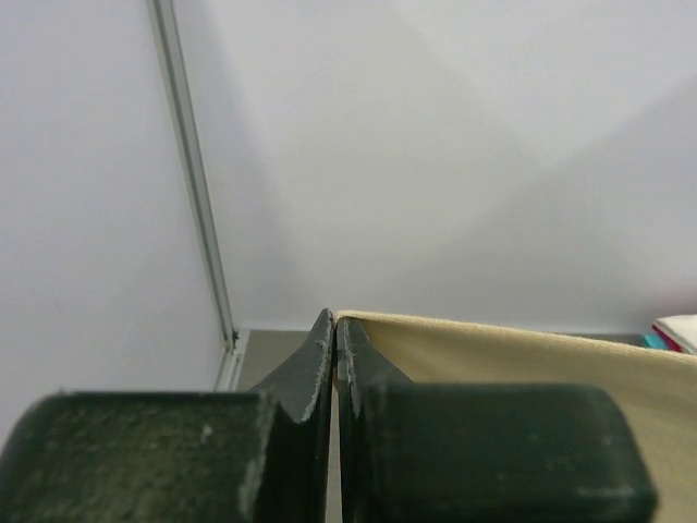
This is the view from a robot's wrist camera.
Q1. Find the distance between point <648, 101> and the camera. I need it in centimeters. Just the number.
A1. 69

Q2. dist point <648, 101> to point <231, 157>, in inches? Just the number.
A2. 28

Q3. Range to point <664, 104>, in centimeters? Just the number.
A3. 69

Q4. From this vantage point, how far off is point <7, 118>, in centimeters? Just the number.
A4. 34

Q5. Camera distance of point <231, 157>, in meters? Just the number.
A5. 0.75

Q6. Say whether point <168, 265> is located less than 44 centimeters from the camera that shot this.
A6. No

